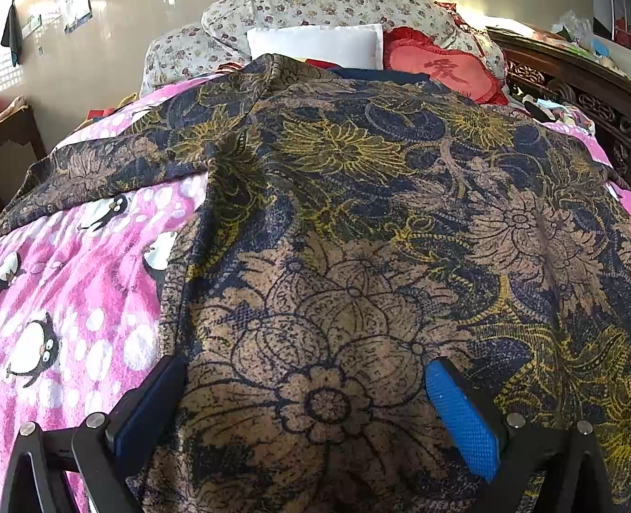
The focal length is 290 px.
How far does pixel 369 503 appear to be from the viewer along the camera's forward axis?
68mm

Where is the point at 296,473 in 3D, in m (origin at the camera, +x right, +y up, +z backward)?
(-0.005, -0.066, -0.069)

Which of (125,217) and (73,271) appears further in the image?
(125,217)

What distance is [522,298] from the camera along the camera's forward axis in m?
0.125

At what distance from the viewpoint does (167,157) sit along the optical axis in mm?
202

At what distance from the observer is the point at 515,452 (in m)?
0.046

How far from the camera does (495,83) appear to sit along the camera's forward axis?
651 millimetres

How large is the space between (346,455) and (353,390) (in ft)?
0.080

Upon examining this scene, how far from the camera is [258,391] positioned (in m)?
0.088

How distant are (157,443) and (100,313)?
8.4 cm

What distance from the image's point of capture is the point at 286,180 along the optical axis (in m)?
0.172

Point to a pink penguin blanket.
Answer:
(53,296)

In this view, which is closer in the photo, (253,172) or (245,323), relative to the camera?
(245,323)

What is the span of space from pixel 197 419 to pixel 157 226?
138 millimetres

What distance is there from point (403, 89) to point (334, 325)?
1.049 feet

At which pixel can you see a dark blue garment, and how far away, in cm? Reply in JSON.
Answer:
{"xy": [353, 222], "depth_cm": 16.2}

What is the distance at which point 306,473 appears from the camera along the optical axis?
69 mm

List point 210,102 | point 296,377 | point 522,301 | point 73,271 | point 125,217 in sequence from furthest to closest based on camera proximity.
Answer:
point 210,102 > point 125,217 > point 73,271 > point 522,301 > point 296,377

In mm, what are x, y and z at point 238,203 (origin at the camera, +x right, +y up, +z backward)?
(-45, 31, -160)
